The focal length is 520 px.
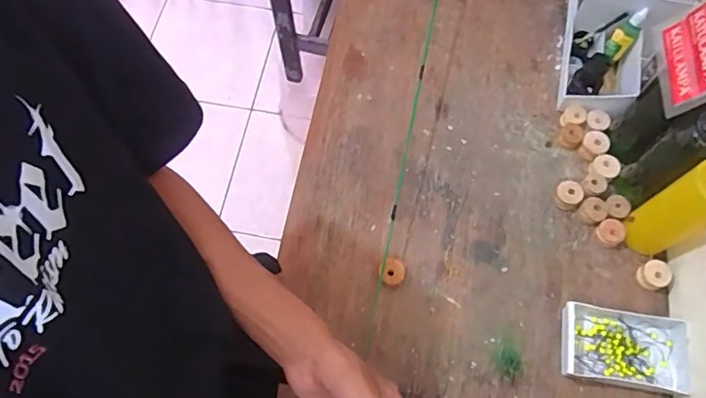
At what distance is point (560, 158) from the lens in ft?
2.35

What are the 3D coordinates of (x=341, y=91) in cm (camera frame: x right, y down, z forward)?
(-1.7, -16.0, 77.2)

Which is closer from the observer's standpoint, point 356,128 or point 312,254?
point 312,254

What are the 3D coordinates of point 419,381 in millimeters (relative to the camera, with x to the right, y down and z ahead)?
(79, 217, 617)

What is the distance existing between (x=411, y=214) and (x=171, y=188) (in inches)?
13.28

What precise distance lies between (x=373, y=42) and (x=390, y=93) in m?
0.10

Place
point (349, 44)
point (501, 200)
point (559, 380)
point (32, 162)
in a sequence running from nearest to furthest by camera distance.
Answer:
point (32, 162)
point (559, 380)
point (501, 200)
point (349, 44)

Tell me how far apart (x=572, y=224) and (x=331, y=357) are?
40.2cm

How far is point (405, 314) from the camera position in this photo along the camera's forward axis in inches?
25.52

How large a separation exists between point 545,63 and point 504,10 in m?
0.11

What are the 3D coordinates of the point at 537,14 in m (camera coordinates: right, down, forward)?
(0.290, -0.289, 0.814)

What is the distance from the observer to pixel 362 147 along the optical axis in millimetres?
730

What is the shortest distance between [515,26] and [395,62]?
0.19 m

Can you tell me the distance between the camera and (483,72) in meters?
0.77

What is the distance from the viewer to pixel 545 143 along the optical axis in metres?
0.73

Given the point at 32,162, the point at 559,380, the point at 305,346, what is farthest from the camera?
the point at 559,380

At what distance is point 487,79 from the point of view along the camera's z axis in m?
0.77

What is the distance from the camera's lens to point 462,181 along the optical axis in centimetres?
71.7

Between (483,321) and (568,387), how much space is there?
0.404 feet

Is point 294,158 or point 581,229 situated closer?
point 581,229

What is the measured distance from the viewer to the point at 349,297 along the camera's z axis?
0.65 metres

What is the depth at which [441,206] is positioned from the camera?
69.5 centimetres
